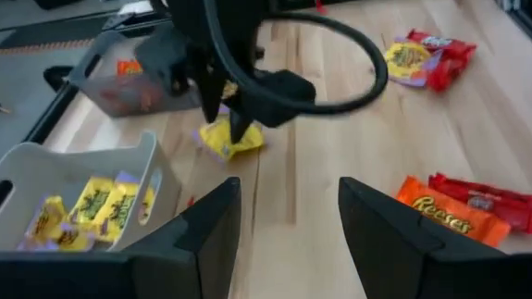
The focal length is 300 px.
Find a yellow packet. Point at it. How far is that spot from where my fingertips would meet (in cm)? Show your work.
Where the fingertips would meet: at (291, 189), depth: about 11.0 cm
Yellow packet: at (99, 186), depth: about 35.1 cm
Forward = object depth - fingertip depth = 35.1 - 11.0 = 24.1 cm
Right of the fingertips: about -20.3 cm
Down from the fingertips: about 3.9 cm
Straight-line distance = sqrt(forward^2 + right^2 + down^2) = sqrt(24.1^2 + (-20.3)^2 + 3.9^2) = 31.8 cm
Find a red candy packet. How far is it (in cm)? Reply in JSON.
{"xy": [518, 208], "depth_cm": 25.2}
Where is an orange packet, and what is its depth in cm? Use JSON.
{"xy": [476, 223], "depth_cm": 24.3}
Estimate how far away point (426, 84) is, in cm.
38.1
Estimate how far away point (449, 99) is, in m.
0.361
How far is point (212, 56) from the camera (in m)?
0.233
